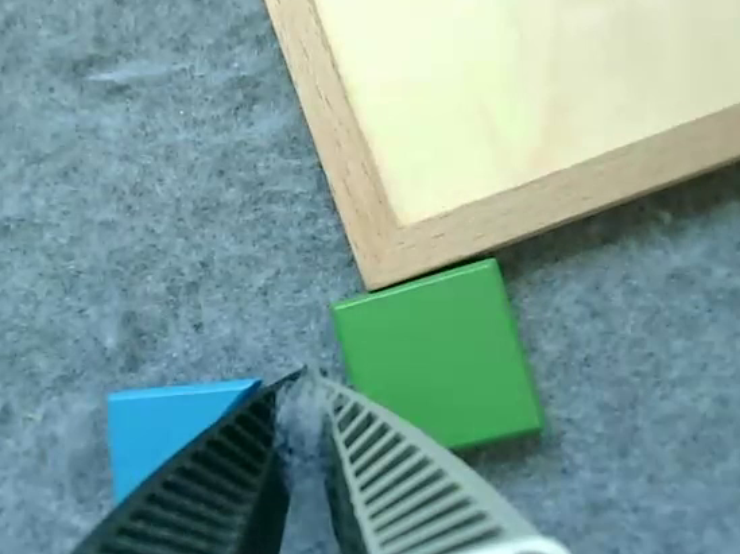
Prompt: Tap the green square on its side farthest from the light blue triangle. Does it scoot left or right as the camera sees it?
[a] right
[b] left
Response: b

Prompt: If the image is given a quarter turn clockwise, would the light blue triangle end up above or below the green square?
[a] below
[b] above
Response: b

